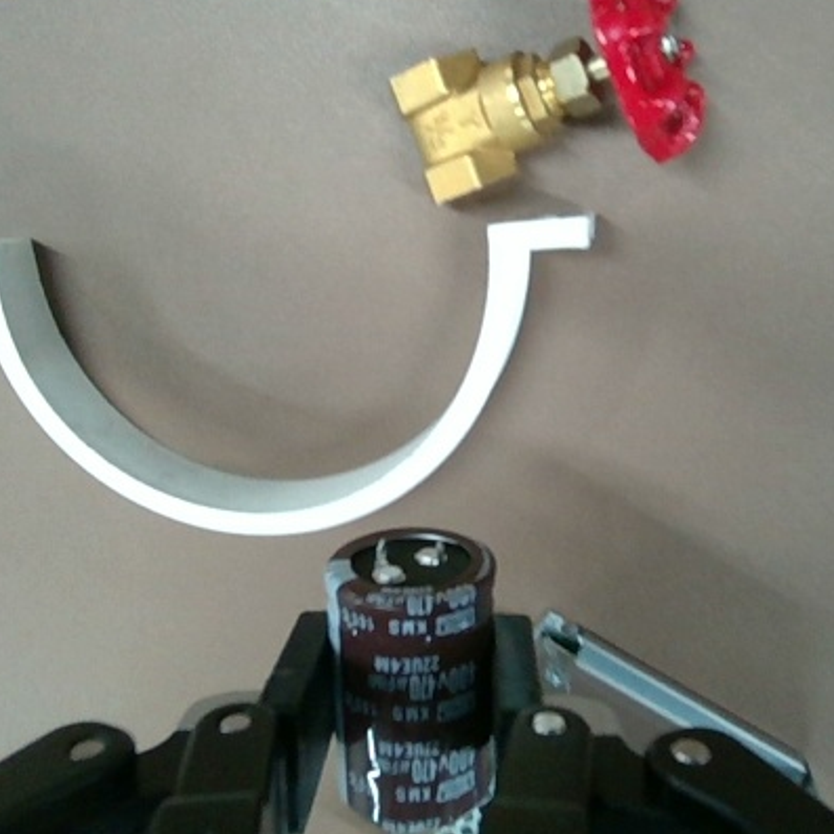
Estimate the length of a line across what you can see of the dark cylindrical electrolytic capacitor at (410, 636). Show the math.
Physical size ≈ 5.2 cm
Edge pixels: (410, 528), (410, 828)
Size in the image = 828 − 528 = 300 px
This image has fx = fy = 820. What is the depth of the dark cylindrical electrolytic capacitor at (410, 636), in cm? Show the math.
Depth = focal length × physical size / size in the image = 820 × 5.2 / 300 = 14.2 cm
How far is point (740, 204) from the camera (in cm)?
22.1
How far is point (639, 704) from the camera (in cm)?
25.4
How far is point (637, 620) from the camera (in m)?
0.261
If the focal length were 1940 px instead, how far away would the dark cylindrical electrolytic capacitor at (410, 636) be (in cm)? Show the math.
Depth = focal length × physical size / size in the image = 1940 × 5.2 / 300 = 33.6 cm
